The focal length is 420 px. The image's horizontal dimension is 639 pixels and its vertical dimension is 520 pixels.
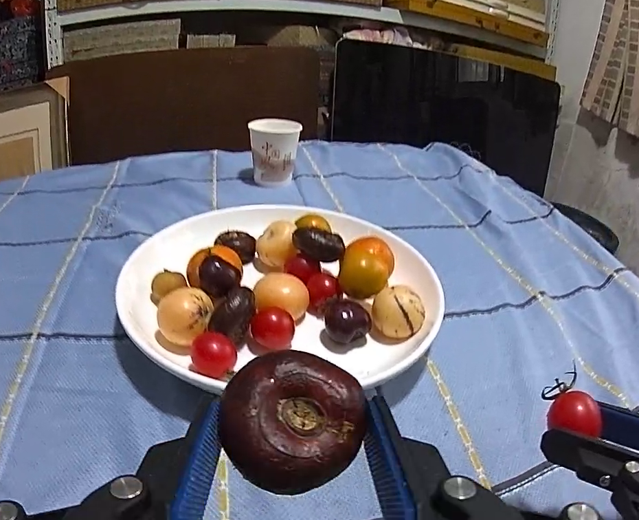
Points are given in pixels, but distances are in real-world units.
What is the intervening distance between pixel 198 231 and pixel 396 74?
45.48 inches

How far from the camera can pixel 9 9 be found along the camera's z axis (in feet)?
3.389

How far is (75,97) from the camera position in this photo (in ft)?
3.663

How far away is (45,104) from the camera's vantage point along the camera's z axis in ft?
3.461

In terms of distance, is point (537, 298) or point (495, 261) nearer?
point (537, 298)

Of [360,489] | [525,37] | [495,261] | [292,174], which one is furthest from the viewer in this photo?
[525,37]

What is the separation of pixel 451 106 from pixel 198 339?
4.655ft

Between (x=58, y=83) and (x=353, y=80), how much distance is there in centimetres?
94.2

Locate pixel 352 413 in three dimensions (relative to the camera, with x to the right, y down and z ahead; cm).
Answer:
(0.9, 4.1, 10.9)

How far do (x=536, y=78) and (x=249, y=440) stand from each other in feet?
5.914

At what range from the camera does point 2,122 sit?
3.334ft

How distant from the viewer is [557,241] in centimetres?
51.4

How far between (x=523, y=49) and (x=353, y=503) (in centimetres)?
184.4

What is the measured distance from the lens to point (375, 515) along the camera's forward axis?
0.200 meters

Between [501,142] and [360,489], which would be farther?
[501,142]

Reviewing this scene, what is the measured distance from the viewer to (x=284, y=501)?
0.202m

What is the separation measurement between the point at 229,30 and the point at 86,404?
1364 millimetres

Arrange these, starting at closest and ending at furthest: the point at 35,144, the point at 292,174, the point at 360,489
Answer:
the point at 360,489
the point at 292,174
the point at 35,144

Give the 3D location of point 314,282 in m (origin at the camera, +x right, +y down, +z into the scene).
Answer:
(-0.004, 0.017, 0.332)

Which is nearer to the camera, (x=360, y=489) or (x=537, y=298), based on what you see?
(x=360, y=489)

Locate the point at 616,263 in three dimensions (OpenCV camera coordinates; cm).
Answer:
(38.3, -0.6, 44.6)

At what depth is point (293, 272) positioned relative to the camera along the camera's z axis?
0.348m

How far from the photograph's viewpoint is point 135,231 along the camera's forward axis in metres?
0.438
